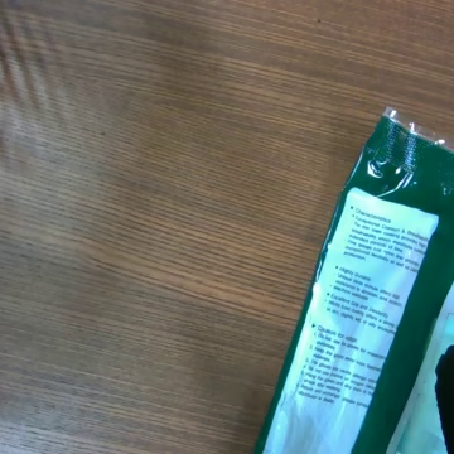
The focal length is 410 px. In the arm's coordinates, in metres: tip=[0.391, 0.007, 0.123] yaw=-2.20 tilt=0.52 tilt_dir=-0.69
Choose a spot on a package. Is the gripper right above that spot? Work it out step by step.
Package: pixel (452, 241)
Where the gripper would land: (213, 303)
Gap right in the picture ≈ 0.130 m
Gap up in the picture ≈ 0.035 m
Picture right, in the arm's axes = (cos(yaw), sin(yaw)) = (cos(-2.20), sin(-2.20)) = (-0.589, -0.808)
Picture up, in the arm's axes = (-sin(yaw), cos(yaw)) = (0.808, -0.589)
Move = gap right × picture right + gap up × picture up = 0.130 × (-0.589, -0.808) + 0.035 × (0.808, -0.589) = (-0.048, -0.126) m
Target = tip + move = (0.391, 0.007) + (-0.048, -0.126) = (0.343, -0.119) m
Length of the move = √((-0.048)² + (-0.126)²) = 0.135 m
Lined up (within 0.02 m)? 0.135 ≥ 0.02, so no
